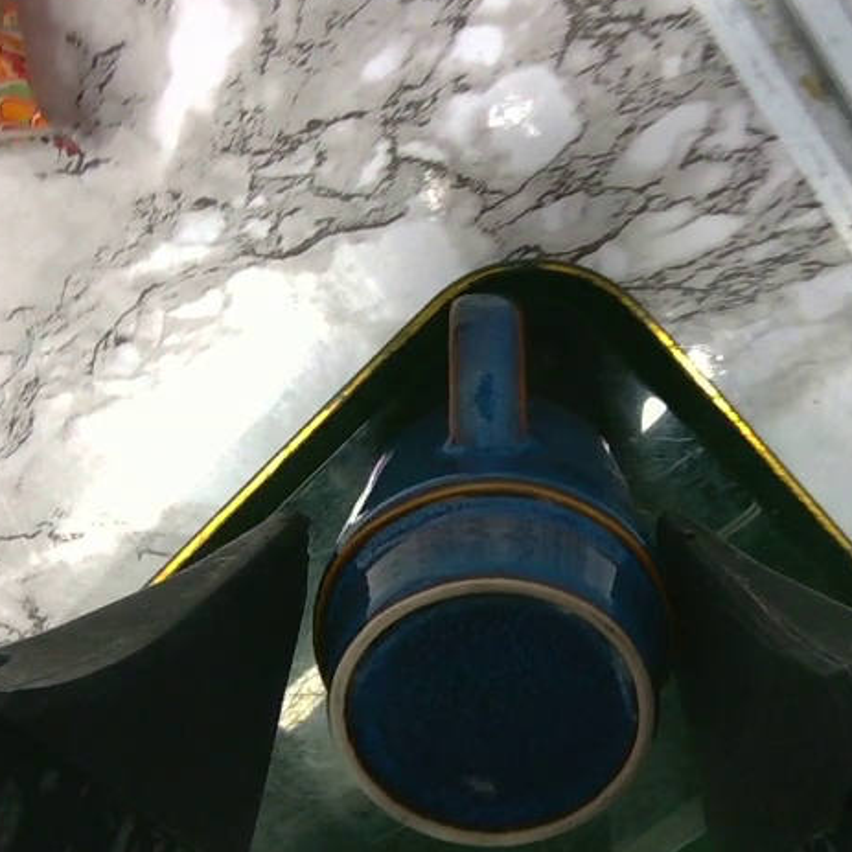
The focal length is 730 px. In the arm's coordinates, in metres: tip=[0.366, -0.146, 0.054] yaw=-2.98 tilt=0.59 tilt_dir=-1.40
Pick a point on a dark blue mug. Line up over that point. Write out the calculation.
Dark blue mug: at (494, 639)
Going straight down, the gripper lands at: (479, 528)
Error right in the picture ~ 0.003 m
Error up in the picture ~ 0.001 m
Picture right, in the arm's axes = (cos(yaw), sin(yaw)) = (cos(-2.98), sin(-2.98)) = (-0.987, -0.161)
Picture up, in the arm's axes = (-sin(yaw), cos(yaw)) = (0.161, -0.987)
Move = error right * picture right + error up * picture up = 0.003 * (-0.987, -0.161) + 0.001 * (0.161, -0.987) = (-0.003, -0.001) m
Goal = tip + move = (0.366, -0.146) + (-0.003, -0.001) = (0.363, -0.147) m
Length of the move = sqrt((-0.003)**2 + (-0.001)**2) = 0.003 m
Lined up already (within 0.02 m)? 0.003 < 0.02, so yes
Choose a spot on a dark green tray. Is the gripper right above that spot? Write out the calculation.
Dark green tray: at (604, 359)
Going straight down, the gripper lands at: (479, 528)
Error right in the picture ~ 0.029 m
Error up in the picture ~ 0.028 m
Picture right, in the arm's axes = (cos(yaw), sin(yaw)) = (cos(-2.98), sin(-2.98)) = (-0.987, -0.161)
Picture up, in the arm's axes = (-sin(yaw), cos(yaw)) = (0.161, -0.987)
Move = error right * picture right + error up * picture up = 0.029 * (-0.987, -0.161) + 0.028 * (0.161, -0.987) = (-0.024, -0.032) m
Goal = tip + move = (0.366, -0.146) + (-0.024, -0.032) = (0.342, -0.178) m
Length of the move = sqrt((-0.024)**2 + (-0.032)**2) = 0.040 m
Lined up (within 0.02 m)? 0.040 >= 0.02, so no
